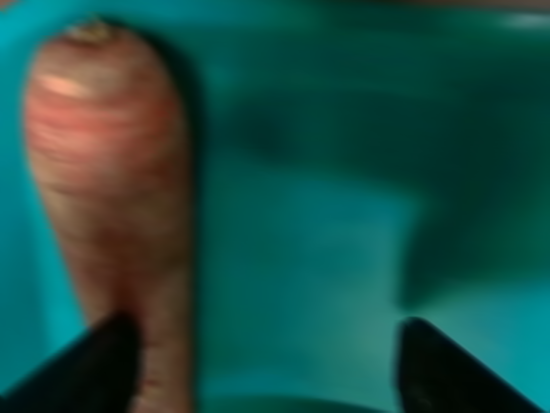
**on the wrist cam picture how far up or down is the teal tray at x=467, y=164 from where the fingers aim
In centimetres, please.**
3.3 cm up.

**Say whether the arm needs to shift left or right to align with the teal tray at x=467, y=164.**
Right.

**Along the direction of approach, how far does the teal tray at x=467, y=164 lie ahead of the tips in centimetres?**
1.0 cm.

